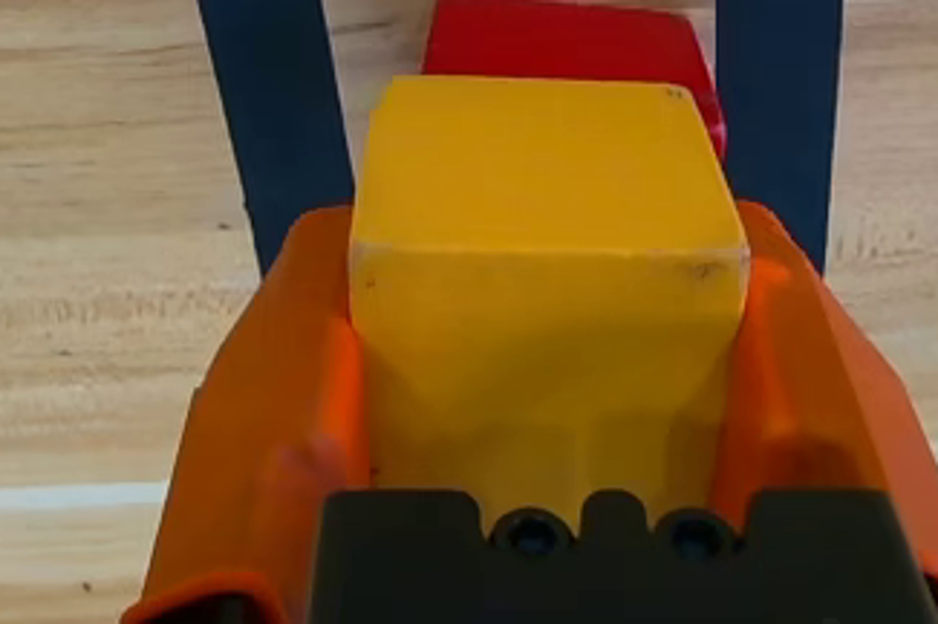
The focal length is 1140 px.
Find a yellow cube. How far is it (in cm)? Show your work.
Position in the image: (546, 235)
Endpoints: (352, 297), (741, 309)
Size in the image = sqrt((741 - 352)^2 + (309 - 297)^2) = 389 px
Actual size: about 4.0 cm
Depth = focal length * actual size / size in the image = 1140 * 4.0 / 389 = 11.7 cm
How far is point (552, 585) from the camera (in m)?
0.07
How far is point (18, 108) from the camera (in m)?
0.19
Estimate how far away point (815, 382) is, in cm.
10.7
